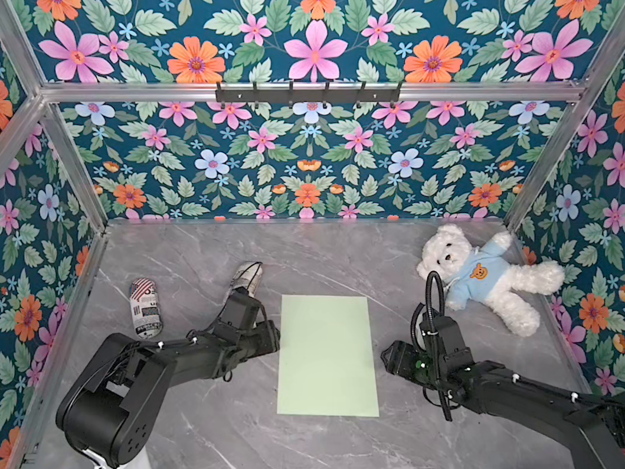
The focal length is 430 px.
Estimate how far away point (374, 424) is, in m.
0.875
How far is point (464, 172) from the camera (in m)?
1.144
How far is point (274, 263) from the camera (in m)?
1.132
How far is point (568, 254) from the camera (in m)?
1.045
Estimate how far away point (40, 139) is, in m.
0.989
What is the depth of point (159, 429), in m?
0.868
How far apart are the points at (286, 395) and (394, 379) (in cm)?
23.5
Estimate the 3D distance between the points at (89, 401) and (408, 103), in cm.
88.4
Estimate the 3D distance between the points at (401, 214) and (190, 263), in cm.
60.7
